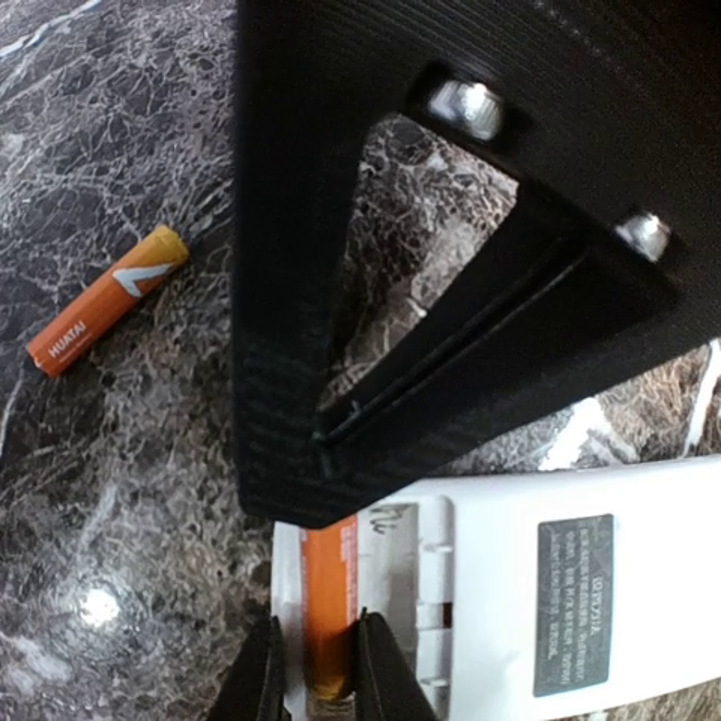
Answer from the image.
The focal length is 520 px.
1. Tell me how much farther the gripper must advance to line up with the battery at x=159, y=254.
1.9 inches
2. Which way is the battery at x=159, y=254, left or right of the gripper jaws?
left
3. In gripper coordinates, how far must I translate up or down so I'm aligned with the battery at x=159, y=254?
2.5 inches up
